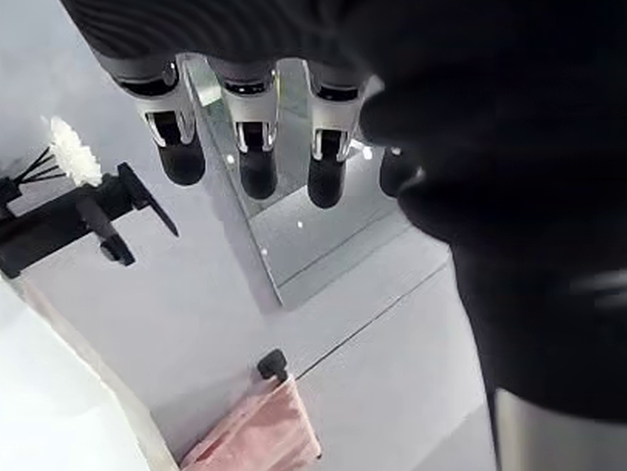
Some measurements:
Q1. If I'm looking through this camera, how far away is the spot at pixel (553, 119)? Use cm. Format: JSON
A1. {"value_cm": 4.7}

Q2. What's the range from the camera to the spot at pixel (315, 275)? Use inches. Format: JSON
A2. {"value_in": 36.4}

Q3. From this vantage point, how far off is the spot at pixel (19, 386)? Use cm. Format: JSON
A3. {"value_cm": 49.6}

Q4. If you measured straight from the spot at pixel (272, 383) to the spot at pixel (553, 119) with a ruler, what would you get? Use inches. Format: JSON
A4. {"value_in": 37.4}

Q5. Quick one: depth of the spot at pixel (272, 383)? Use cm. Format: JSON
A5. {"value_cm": 93.9}

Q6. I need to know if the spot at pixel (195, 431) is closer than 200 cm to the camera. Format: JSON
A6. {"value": true}

